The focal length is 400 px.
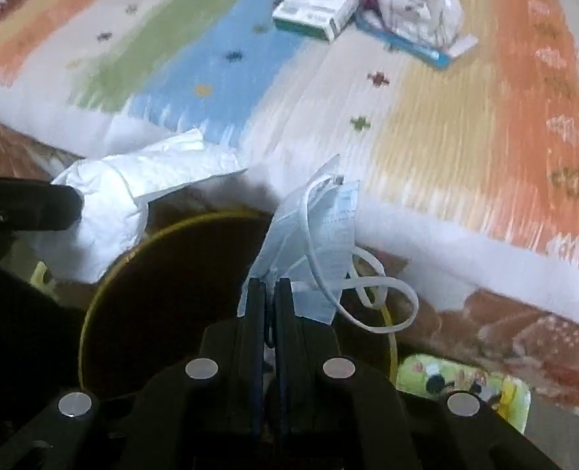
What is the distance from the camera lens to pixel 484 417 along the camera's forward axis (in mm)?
67

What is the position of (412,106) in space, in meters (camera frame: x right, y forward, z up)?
(0.106, 0.319, 0.107)

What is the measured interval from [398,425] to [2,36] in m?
0.671

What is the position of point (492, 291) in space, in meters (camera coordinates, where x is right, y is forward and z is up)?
(0.159, 0.287, -0.047)

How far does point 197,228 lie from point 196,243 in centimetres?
2.1

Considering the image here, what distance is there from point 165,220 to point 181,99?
0.430ft

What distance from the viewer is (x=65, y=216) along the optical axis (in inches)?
5.63

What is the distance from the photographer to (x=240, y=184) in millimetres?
323

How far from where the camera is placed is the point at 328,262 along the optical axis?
12.8 centimetres

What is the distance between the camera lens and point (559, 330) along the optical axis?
0.277 m

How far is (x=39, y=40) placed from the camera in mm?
420

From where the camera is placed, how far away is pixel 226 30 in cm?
39.5

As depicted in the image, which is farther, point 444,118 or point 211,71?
point 211,71

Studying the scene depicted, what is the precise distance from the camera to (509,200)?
0.275 meters

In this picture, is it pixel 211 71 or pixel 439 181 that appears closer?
pixel 439 181

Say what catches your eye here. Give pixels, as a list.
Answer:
- blue face mask (311, 230)

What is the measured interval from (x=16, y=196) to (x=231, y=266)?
11.44 inches

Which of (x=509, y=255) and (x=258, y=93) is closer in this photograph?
(x=509, y=255)
